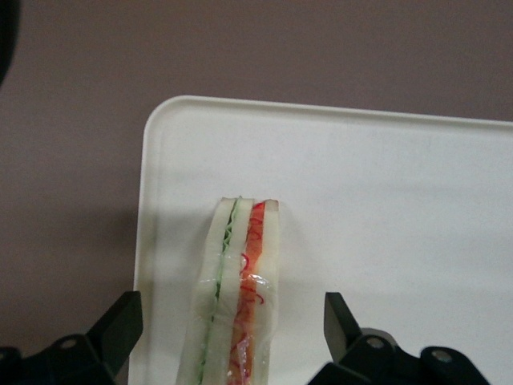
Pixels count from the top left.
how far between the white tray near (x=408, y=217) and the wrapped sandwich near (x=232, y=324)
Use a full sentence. The Euclidean distance from the white tray near (x=408, y=217) to the wrapped sandwich near (x=232, y=324) measures 6.7 in.
